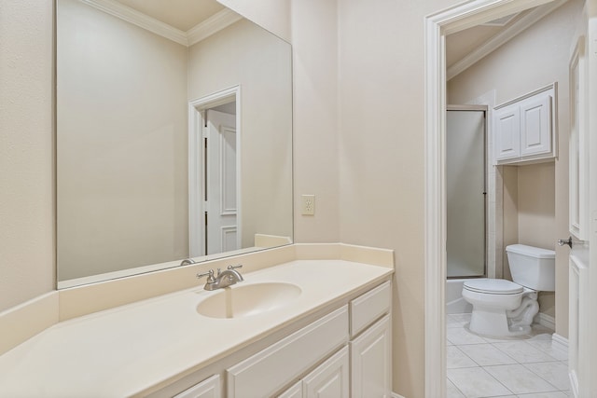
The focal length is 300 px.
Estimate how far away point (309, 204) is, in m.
1.786
